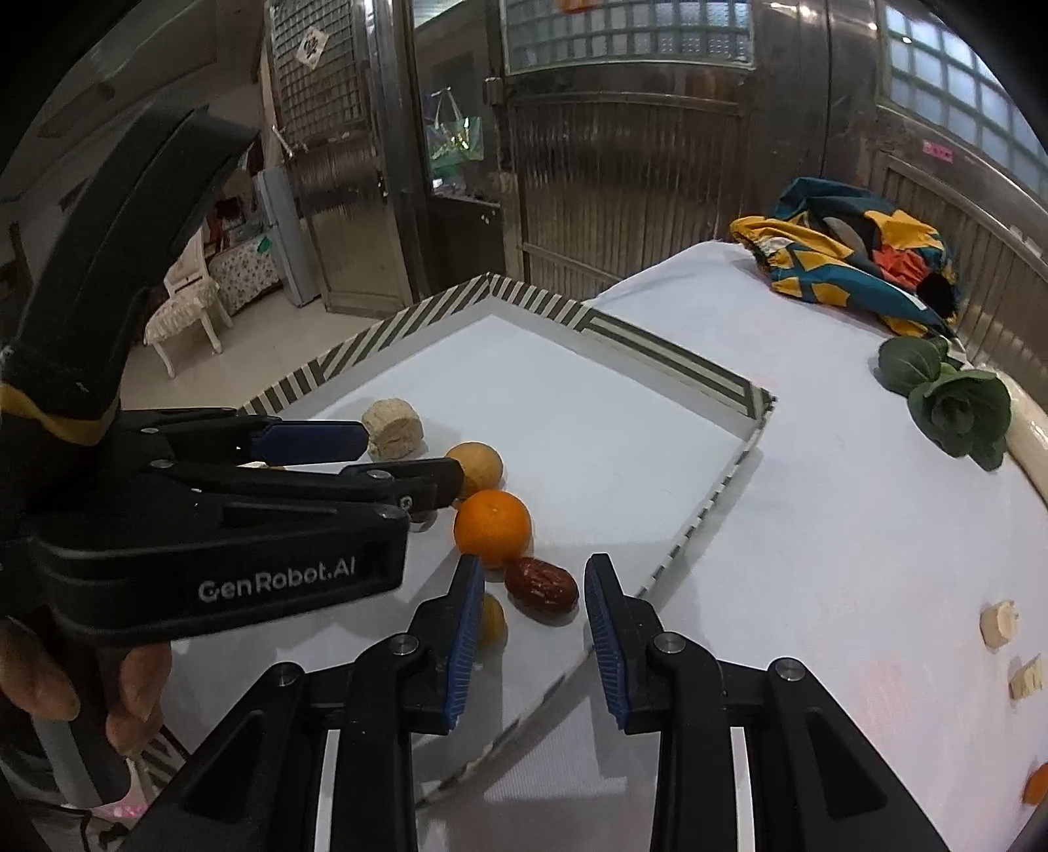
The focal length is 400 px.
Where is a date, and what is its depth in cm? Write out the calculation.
Position in the image: (541, 588)
Endpoints: (531, 608), (550, 563)
Size in pixels = √((550 - 531)² + (608 - 563)²) = 49 px
Physical size ≈ 1.8 cm
Distance = focal length · physical size / size in pixels = 400 · 1.8 / 49 = 14.7 cm
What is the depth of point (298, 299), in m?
2.217
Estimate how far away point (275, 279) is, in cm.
248.0
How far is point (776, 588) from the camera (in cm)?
15.0
